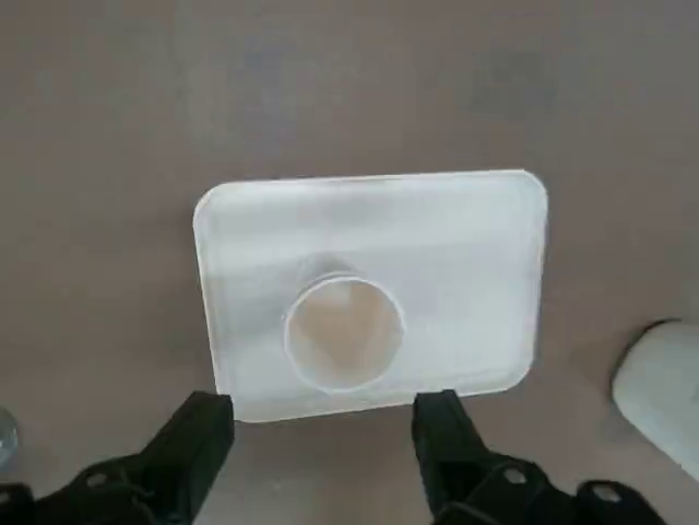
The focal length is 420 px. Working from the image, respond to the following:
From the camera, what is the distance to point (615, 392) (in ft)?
1.475

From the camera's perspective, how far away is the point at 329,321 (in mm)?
371

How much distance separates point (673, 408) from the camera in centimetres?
38.4

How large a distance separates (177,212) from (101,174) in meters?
0.062

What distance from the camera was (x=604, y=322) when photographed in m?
0.433

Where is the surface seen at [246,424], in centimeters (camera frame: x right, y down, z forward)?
(-10.1, 15.0, 40.0)

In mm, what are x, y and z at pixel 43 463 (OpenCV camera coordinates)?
(-280, 177, 379)

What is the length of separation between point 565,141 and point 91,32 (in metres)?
0.388

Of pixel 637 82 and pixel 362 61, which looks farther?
pixel 637 82

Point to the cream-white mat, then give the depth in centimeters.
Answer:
[459,251], 38.4 centimeters

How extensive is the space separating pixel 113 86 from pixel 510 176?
32.7 cm

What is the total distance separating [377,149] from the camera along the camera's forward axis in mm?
351

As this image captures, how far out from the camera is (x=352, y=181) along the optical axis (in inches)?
13.87

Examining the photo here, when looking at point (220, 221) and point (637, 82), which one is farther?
point (637, 82)

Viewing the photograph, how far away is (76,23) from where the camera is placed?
0.296 metres

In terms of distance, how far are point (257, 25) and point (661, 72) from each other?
35.0 cm

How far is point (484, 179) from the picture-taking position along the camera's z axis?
0.370 m
